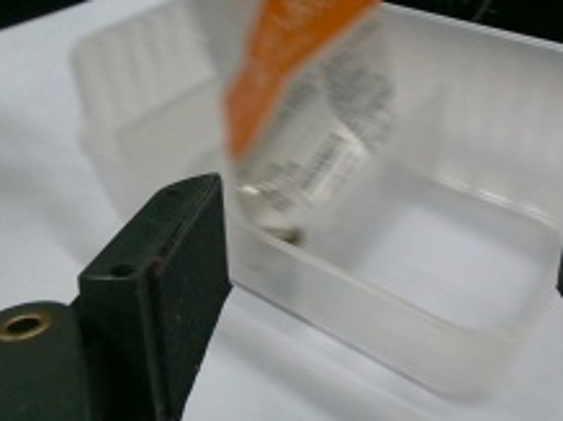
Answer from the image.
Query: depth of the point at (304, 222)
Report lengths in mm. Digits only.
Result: 226
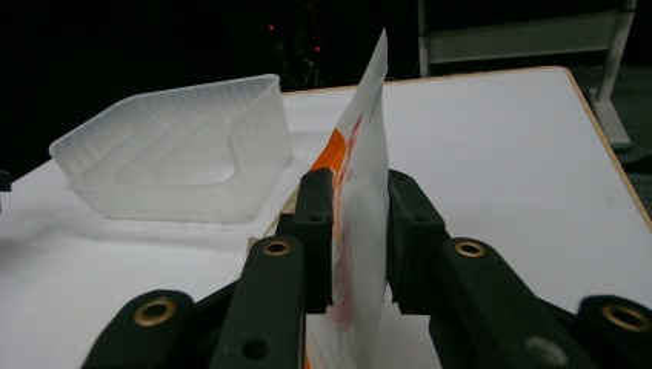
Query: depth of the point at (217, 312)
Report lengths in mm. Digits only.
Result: 67
